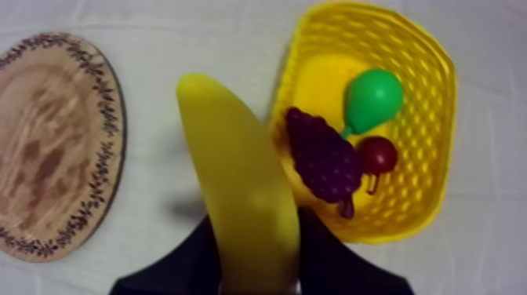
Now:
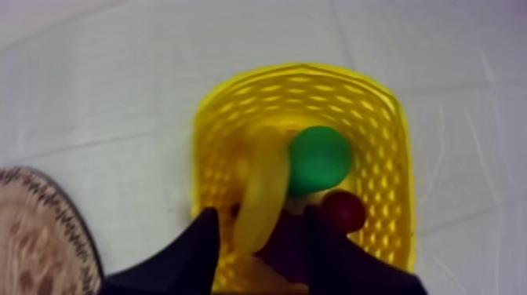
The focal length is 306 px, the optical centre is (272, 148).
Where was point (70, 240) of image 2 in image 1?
[102, 112]
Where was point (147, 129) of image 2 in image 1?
[218, 31]
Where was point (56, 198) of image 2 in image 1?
[100, 69]
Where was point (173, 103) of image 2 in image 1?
[249, 16]
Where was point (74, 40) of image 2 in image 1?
out of view
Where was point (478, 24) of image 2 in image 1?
[514, 50]
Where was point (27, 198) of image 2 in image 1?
[65, 64]
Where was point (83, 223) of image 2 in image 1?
[122, 98]
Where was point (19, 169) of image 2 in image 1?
[65, 36]
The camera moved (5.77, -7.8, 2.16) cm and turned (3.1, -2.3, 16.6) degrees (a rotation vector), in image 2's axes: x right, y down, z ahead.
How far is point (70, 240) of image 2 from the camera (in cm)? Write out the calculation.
Same point in image 1: (102, 112)
Lens distortion: too large to triangulate
Estimated depth ≈ 29.4 cm
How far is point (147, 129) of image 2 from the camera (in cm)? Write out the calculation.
Same point in image 1: (218, 31)
Lens distortion: too large to triangulate
Estimated depth ≈ 33.0 cm
